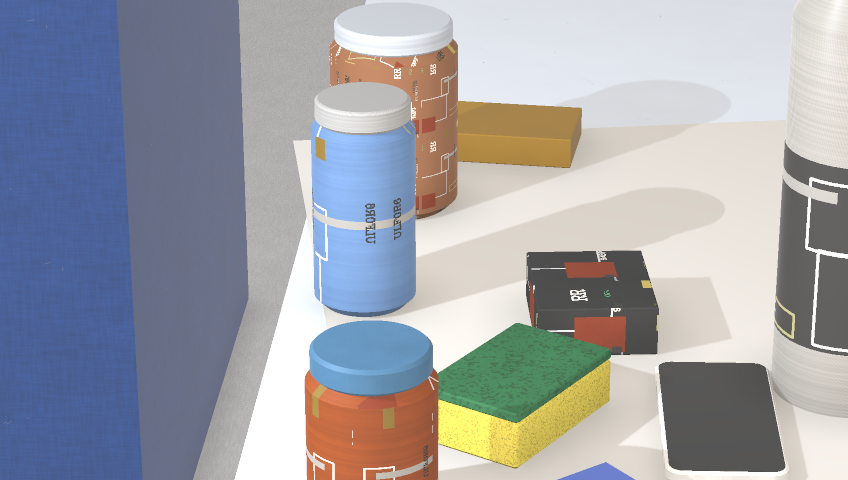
The scene depth at the box at (518, 134) is 179 centimeters.
Seen from the camera, the jar at (363, 199) lies at a depth of 151 centimeters.
Point (528, 9) lies at roughly 214 centimeters from the camera.
Looking at the phone at (719, 422) and point (527, 128), the camera sits closer to the phone at (719, 422).
